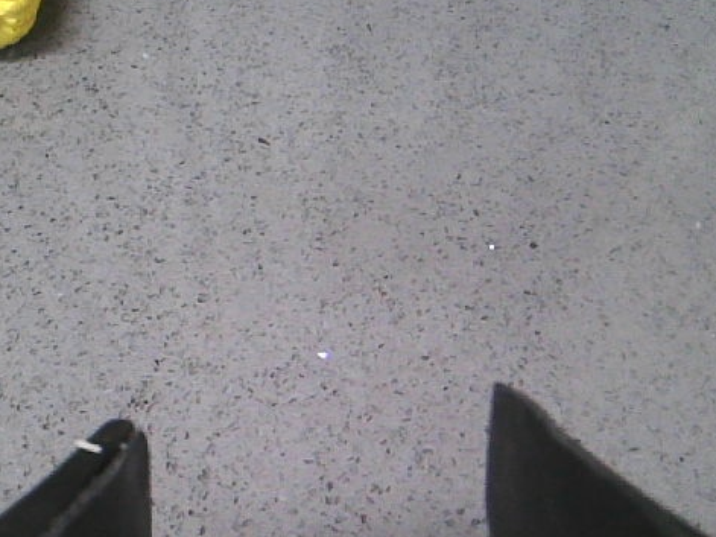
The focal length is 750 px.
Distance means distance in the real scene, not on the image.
As the crow flies, the spot at pixel x=243, y=426 to the spot at pixel x=310, y=84 is 17.8 centimetres.
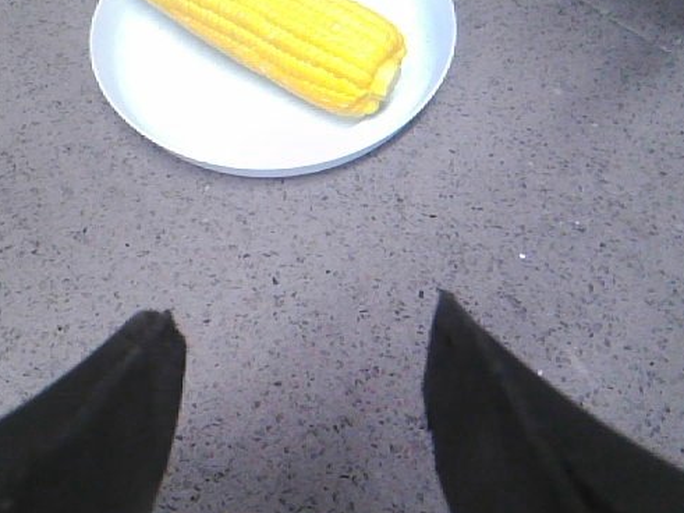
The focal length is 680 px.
As the crow flies, the spot at pixel x=244, y=45 to the spot at pixel x=322, y=271 is 11.3 centimetres.
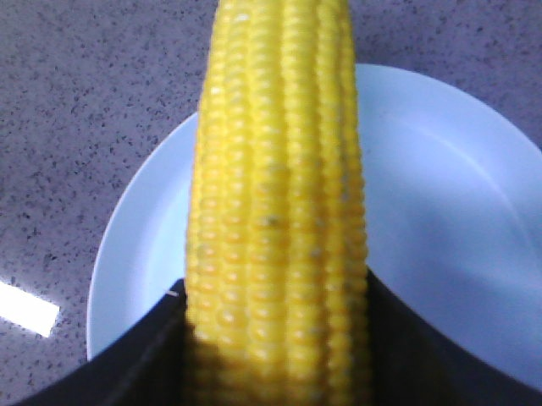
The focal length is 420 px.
As the crow flies, the spot at pixel x=130, y=100 to the spot at pixel x=113, y=276 is 10.6 centimetres.
